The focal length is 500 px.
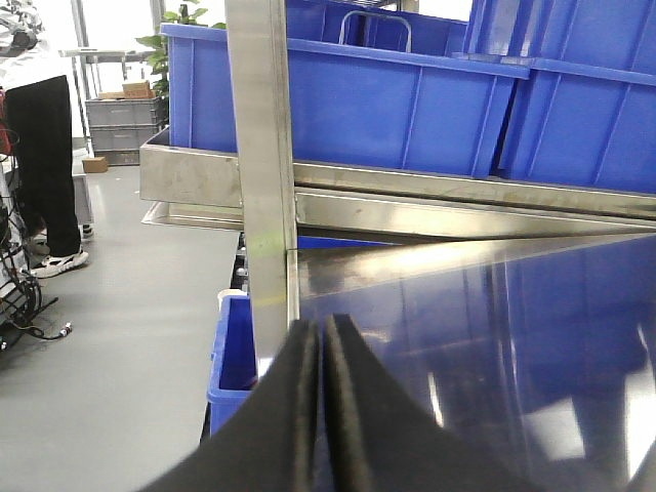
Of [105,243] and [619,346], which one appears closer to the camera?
[619,346]

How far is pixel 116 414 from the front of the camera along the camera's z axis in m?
1.464

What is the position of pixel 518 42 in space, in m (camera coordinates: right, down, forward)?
(0.298, -0.274, 0.762)

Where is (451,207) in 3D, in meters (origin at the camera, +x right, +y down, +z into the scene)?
(0.169, -0.023, 0.643)

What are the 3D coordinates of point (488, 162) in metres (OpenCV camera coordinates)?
(0.237, -0.088, 0.708)

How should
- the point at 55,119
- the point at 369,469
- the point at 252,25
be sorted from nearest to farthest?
the point at 369,469
the point at 252,25
the point at 55,119

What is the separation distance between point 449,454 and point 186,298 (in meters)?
2.110

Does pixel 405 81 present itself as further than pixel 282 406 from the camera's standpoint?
Yes

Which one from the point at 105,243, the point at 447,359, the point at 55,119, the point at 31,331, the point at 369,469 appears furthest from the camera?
the point at 105,243

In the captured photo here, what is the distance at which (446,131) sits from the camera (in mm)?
687

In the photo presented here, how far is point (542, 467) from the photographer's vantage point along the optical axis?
0.293 meters

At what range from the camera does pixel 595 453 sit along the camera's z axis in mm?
300

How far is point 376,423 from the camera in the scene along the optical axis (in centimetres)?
7.4

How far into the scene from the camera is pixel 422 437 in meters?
0.070

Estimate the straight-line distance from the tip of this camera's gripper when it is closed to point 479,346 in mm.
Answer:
327

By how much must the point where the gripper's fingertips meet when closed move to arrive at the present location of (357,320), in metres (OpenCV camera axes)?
(0.035, 0.056, 0.340)

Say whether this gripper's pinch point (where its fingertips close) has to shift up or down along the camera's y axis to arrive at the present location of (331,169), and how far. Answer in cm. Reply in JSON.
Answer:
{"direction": "up", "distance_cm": 10.2}

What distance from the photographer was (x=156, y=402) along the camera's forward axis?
1.509 metres

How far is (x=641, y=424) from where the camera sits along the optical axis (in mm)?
320

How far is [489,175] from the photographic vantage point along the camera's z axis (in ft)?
2.424

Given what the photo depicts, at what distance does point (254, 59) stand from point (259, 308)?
29.9cm

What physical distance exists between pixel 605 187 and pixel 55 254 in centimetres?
230.7

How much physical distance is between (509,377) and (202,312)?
1.728 metres

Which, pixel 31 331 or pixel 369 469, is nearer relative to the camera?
pixel 369 469

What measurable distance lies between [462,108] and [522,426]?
45.5 cm

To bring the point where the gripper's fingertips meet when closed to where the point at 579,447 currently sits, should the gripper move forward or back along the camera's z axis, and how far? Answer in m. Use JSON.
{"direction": "forward", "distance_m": 0.186}

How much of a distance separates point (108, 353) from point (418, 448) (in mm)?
1874
